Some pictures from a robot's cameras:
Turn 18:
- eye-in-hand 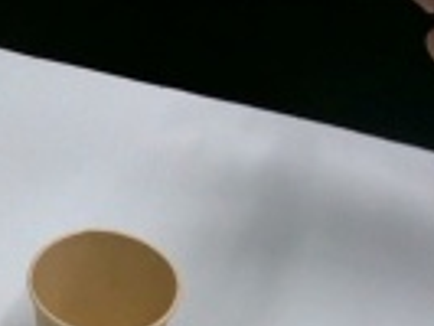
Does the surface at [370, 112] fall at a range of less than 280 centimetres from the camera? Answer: yes
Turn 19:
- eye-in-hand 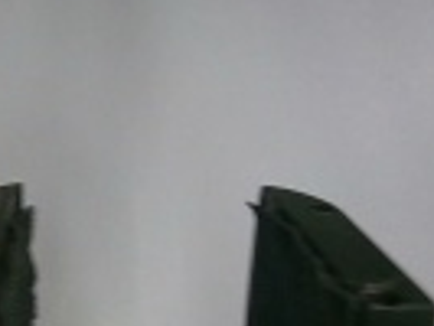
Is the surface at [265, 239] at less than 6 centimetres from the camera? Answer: no
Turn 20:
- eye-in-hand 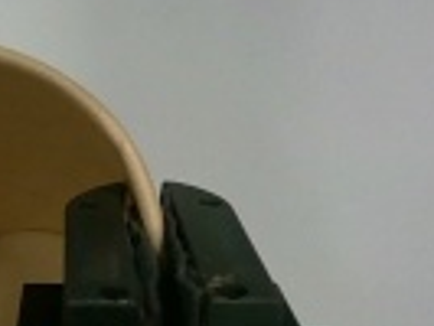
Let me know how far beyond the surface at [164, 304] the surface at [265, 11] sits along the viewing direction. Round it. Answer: 12 centimetres
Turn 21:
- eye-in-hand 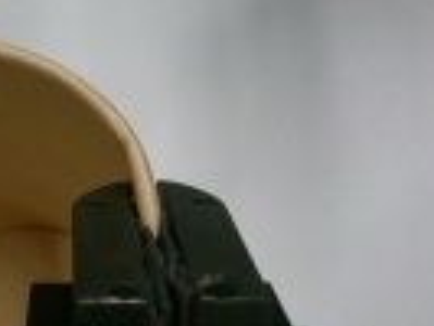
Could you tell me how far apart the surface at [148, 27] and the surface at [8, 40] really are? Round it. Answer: 9 centimetres
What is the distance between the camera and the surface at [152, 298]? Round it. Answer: 8 centimetres
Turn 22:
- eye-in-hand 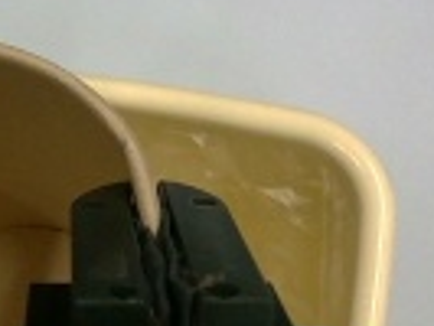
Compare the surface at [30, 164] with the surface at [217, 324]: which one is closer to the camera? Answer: the surface at [217, 324]
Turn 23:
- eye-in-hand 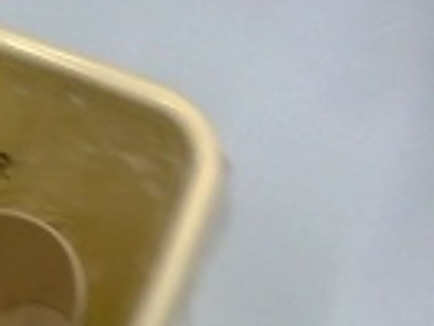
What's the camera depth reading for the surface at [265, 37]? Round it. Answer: 42 centimetres
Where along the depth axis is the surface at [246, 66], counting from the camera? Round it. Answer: 41 centimetres
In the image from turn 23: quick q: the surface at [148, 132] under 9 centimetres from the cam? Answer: no
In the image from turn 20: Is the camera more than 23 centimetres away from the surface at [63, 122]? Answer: no
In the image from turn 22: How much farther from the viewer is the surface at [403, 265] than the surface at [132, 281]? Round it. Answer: 24 centimetres
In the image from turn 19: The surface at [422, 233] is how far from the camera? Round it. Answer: 23 centimetres
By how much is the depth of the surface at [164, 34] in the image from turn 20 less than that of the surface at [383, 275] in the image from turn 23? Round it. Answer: 16 centimetres
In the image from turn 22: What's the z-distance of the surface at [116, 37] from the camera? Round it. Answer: 37 centimetres
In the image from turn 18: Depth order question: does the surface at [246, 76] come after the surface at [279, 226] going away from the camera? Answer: yes
